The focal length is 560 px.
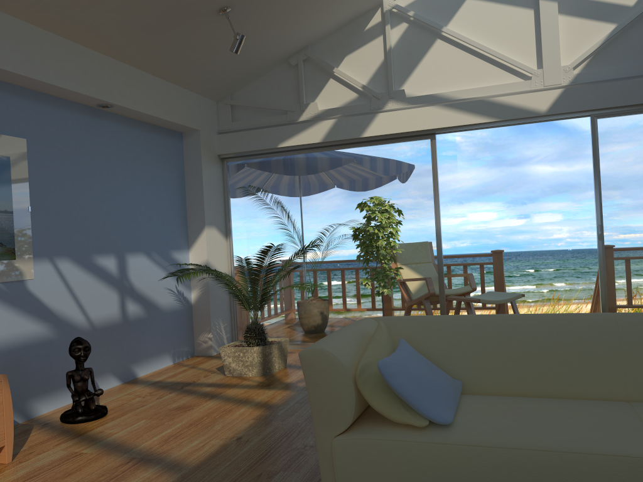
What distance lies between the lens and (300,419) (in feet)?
10.9

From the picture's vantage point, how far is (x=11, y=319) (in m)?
3.55

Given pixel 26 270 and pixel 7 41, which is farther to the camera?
pixel 26 270

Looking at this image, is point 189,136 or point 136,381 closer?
point 136,381

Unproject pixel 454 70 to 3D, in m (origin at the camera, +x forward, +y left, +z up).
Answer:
(4.98, -1.19, 1.53)

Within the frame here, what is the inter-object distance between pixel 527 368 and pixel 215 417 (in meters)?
1.93

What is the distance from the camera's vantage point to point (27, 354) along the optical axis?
12.0 ft

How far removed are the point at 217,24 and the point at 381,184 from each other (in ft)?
6.59

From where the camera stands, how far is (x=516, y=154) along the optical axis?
11015 mm

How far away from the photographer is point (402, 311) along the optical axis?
5.21 metres

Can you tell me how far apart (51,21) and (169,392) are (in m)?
2.68

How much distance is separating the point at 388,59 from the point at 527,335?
3370 mm

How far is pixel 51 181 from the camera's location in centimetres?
391

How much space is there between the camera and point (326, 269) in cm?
545

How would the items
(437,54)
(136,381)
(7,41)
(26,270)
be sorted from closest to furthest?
(7,41), (26,270), (136,381), (437,54)

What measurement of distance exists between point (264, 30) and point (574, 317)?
3.55m

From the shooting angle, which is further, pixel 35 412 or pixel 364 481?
pixel 35 412

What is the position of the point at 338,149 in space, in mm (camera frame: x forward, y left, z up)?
(5374, -167, 888)

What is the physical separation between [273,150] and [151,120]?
1.21 m

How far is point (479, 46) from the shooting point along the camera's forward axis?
15.9 ft

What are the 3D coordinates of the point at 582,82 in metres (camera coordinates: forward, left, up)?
(4.56, -2.14, 1.30)

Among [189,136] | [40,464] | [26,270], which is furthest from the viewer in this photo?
[189,136]

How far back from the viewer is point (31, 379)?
367 cm
